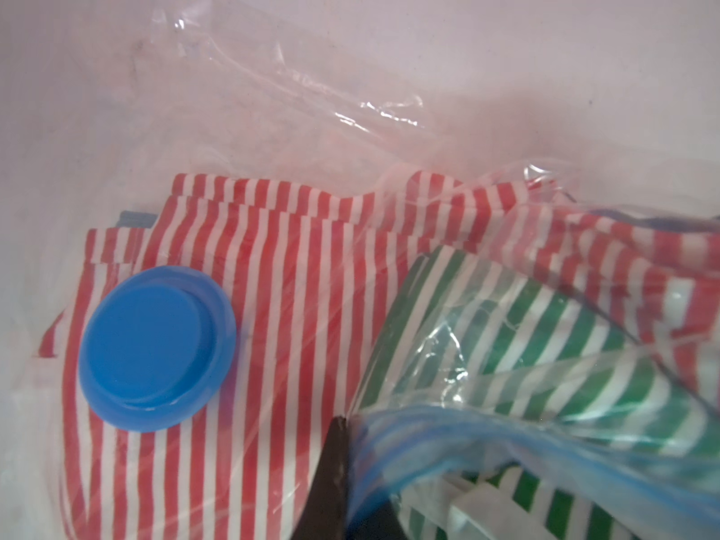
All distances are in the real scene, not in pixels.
Let me check the distance from pixel (91, 60) to pixel (221, 126). No need to be exact. 7 centimeters
How far is pixel (541, 69) from where the picture was taken? No need to be exact. 15 centimeters
Depth to pixel (20, 498), please. No need to be exact. 13 centimeters
Is pixel (221, 126) less than 9 centimeters from the camera? Answer yes or no. no
distance from camera to pixel (91, 60)? No need to be exact. 14 centimeters
